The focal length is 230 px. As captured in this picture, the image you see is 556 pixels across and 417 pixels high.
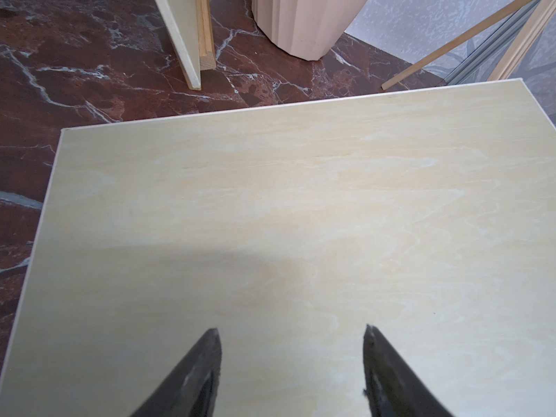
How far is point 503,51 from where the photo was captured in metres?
0.617

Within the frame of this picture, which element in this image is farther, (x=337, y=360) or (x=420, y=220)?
(x=420, y=220)

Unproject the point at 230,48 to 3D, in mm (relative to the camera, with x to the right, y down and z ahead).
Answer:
(-71, -226, 356)

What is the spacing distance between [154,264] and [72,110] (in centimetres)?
17.4

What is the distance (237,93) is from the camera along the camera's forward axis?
32.7 centimetres

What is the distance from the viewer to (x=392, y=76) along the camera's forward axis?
54.8cm

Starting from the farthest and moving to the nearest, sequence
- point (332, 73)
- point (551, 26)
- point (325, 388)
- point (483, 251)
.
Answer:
point (551, 26) > point (332, 73) > point (483, 251) > point (325, 388)

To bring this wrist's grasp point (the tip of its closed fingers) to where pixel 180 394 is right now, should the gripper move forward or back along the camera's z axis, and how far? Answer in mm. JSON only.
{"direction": "back", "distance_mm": 28}

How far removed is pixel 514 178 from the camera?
0.604ft

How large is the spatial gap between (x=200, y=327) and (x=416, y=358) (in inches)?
5.65

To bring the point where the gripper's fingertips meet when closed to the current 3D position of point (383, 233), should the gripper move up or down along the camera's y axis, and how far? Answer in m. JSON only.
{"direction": "up", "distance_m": 0.032}

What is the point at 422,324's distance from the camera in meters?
0.154

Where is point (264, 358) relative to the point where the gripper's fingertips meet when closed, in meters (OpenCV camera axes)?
(-0.014, 0.041, 0.057)

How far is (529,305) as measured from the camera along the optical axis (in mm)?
153

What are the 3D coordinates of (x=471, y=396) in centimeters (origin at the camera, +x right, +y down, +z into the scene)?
(12.1, 11.0, 13.9)

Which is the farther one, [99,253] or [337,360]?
[99,253]

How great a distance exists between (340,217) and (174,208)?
131 millimetres

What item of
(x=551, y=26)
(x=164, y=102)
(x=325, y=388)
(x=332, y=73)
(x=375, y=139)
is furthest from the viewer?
(x=551, y=26)

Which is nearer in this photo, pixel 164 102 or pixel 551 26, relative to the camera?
pixel 164 102

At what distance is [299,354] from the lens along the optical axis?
15.2cm

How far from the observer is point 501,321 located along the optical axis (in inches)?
5.96

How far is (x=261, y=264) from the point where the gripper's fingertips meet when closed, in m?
0.080

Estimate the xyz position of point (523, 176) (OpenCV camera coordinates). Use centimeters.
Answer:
(20.6, -2.5, 18.4)

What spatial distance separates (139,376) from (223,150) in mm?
162

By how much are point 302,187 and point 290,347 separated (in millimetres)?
110

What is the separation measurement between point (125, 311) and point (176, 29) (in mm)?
203

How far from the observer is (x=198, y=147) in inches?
8.19
